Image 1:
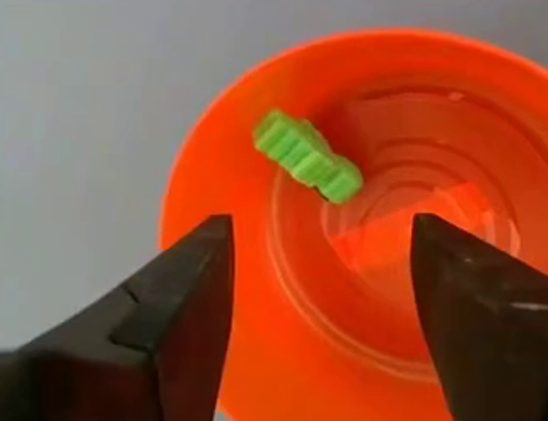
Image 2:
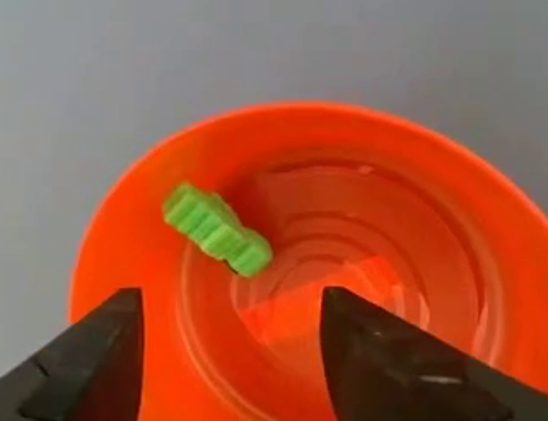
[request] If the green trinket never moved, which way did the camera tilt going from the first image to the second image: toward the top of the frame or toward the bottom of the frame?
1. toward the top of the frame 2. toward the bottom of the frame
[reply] 1. toward the top of the frame
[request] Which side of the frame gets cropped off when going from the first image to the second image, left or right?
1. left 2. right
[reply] 1. left
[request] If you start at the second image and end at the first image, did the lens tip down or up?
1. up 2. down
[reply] 2. down
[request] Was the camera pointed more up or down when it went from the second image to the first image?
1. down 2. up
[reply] 1. down
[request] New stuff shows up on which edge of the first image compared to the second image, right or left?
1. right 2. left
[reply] 2. left
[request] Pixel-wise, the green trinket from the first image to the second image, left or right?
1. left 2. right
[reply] 1. left
